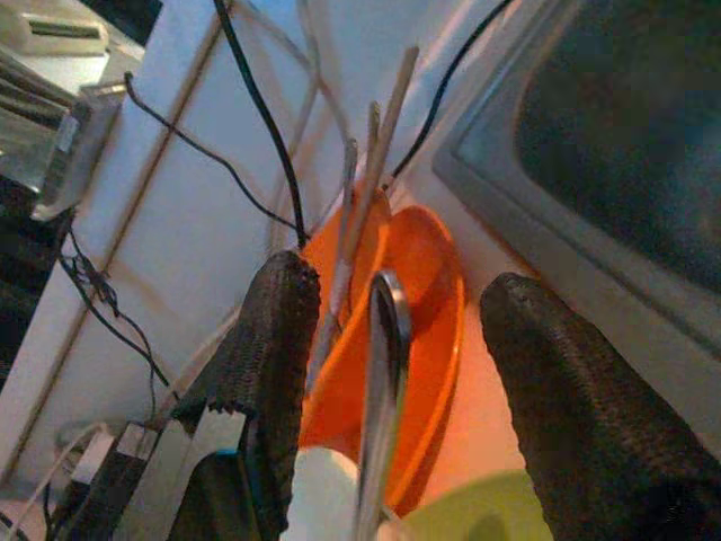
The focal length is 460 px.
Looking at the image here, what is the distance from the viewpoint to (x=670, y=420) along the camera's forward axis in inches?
2.40

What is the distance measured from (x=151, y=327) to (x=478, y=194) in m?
0.371

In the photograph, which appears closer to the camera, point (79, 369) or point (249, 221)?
point (249, 221)

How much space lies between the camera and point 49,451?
563 mm

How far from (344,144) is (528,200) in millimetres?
209

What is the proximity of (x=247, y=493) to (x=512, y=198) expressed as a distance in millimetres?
224

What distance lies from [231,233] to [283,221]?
0.055 metres

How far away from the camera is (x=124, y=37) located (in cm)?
40.6

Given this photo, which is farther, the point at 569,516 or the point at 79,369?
the point at 79,369

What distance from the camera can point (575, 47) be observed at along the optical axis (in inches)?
11.39

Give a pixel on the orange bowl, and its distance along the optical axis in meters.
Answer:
(427,293), 0.264 meters

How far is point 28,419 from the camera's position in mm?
521

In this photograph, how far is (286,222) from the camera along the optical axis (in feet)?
1.371

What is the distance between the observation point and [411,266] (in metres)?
0.283

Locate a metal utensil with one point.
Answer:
[382, 372]

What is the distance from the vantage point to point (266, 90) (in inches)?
14.69

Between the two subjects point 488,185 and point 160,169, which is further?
point 160,169

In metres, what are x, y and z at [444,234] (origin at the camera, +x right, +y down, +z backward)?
(0.048, -0.023, -0.264)

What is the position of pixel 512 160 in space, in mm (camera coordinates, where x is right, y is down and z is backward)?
(90, -68, -270)
